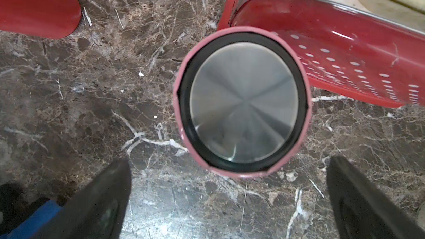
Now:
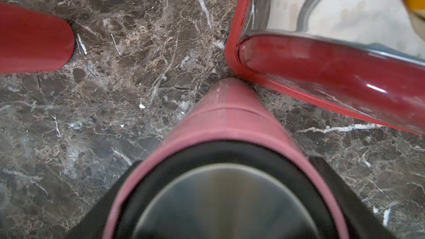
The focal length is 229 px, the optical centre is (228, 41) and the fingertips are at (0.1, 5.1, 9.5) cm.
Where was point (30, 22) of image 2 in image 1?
out of view
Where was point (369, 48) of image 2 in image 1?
[329, 3]
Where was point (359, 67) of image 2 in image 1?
[324, 17]
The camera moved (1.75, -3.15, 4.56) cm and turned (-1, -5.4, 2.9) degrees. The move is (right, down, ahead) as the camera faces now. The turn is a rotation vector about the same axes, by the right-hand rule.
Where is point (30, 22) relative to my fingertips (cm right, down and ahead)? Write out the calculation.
Same point in image 1: out of view, so can't triangulate
Depth ≈ 22.3 cm
Right of the camera ≈ -19.4 cm
Down from the camera ≈ -1.7 cm
Offset = (right, down, depth) - fingertips = (-19.4, -1.7, 22.3) - (0.1, 5.1, 9.5) = (-19.5, -6.8, 12.8) cm
Would the fingertips close on that exact spot? no
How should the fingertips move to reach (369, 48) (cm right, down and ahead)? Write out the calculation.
Same point in image 1: (329, 3)
Lens distortion: small
Without the rotation = (329, 3) rotated by (1, 5.4, -2.9) degrees = (354, -9)
Disparity in y = -9 - 48 = -57 px
Pixels from centre = -9 - 41 = -50 px
Depth = (focal length · move down - pixels from centre · move ahead) / disparity = (229 · (-3.15) - (-50) · 4.56) / (-57) = (-721.35 - (-228)) / (-57) = -493.35 / (-57) = 8.7 cm
Right of the camera = (x - centre x) · depth / focal length = (369 - 228) · 8.7 / 229 = 5.4 cm
Down from the camera = (y - centre y) · depth / focal length = (48 - 41) · 8.7 / 229 = 0.3 cm
Offset = (right, down, depth) - fingertips = (5.4, 0.3, 8.7) - (0.1, 5.1, 9.5) = (5.3, -4.8, -0.8) cm
Would the fingertips close on that exact spot? no
